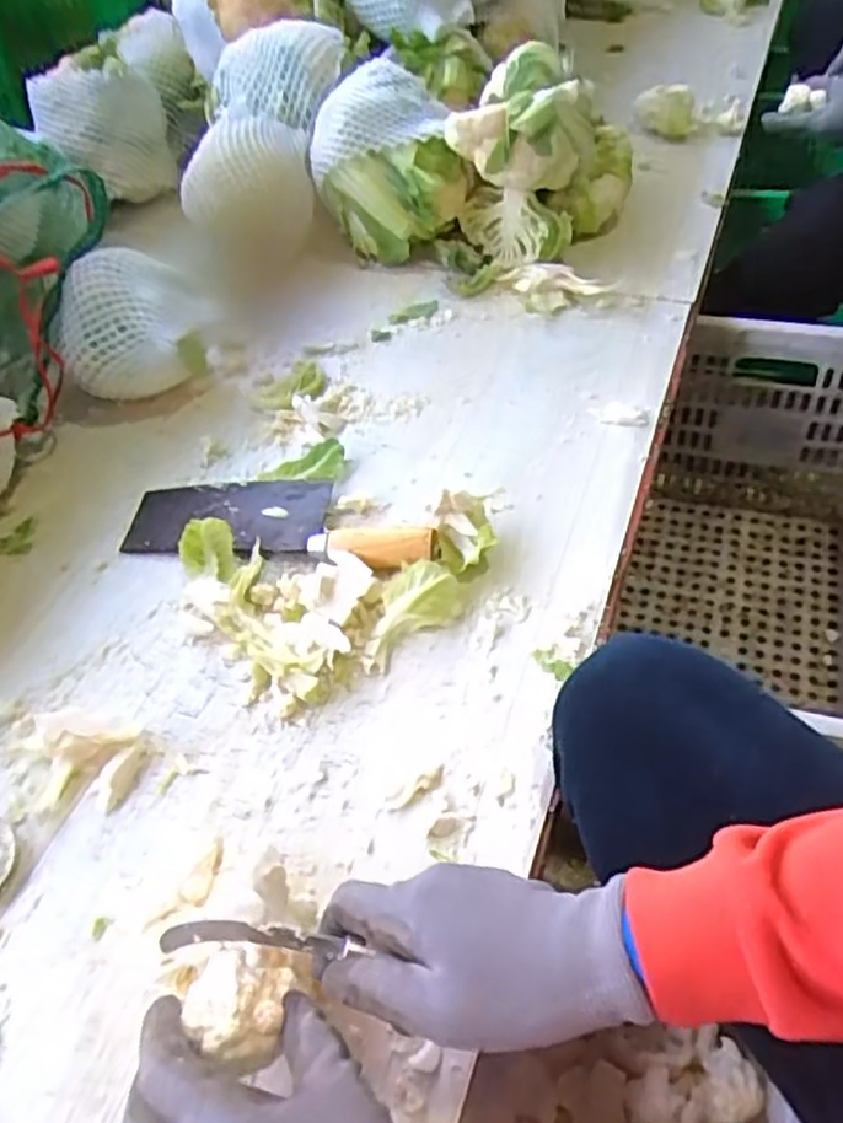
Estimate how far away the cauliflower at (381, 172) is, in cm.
94.9
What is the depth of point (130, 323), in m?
0.740
